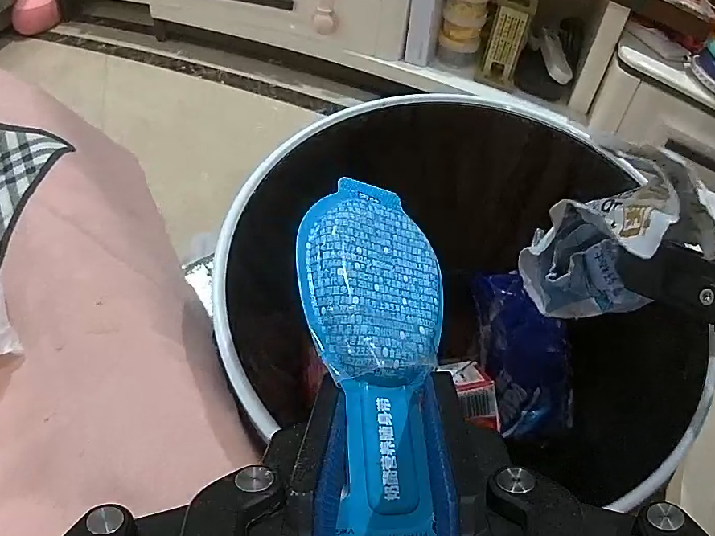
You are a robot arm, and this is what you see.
Measure the width of the dark blue packet at (523, 362) from the image. (Unit: cm) Return JSON.
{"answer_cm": 4.9}

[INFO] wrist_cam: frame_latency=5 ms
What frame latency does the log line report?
The log line reports a frame latency of 5 ms.

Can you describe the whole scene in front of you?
I'm holding a blue, paddle-shaped package over a round bin that already has a dark blue packet and a small red and white box in it. A crumpled grey and white wrapper is at the right beside a black mechanical part, and a pink-covered surface is on the left. Behind the bin are a glossy tiled floor and pale cabinets with items on open shelves.

So which is further, the trash bin at (245, 217) or the dark blue packet at (523, 362)? Return JSON.
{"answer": "dark blue packet"}

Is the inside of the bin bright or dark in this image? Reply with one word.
Dark

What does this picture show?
My gripper is holding a blue spoon-shaped plastic package above a round, dark bin with a pale rim, with another black arm part and a crumpled wrapper at the right.

